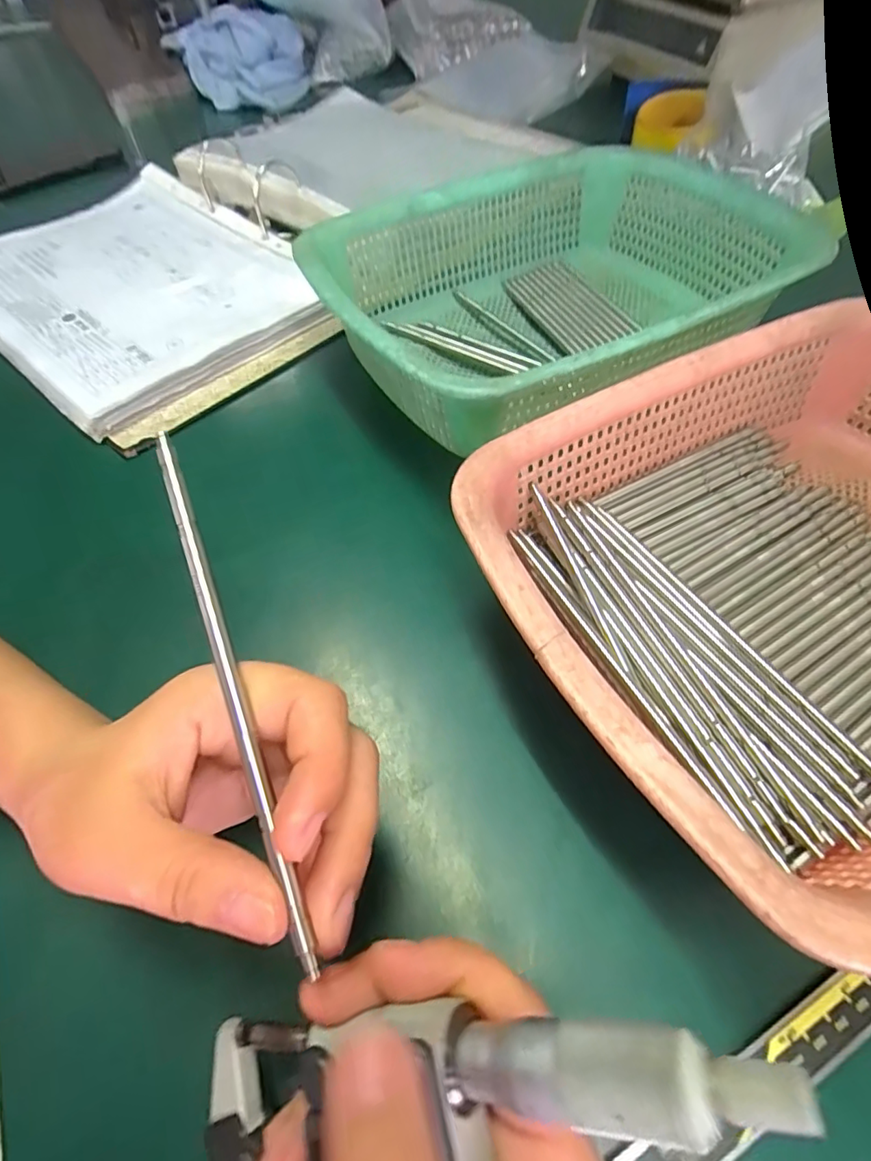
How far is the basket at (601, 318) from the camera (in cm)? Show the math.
Edge pixels: (402, 411), (832, 218)
True size ~ 32.4 cm
Apparent size = sqrt((832 - 402)**2 + (411 - 218)**2) = 471 px
Focal length ~ 550 px
Depth = focal length * true size / apparent size = 550 * 32.4 / 471 = 37.8 cm
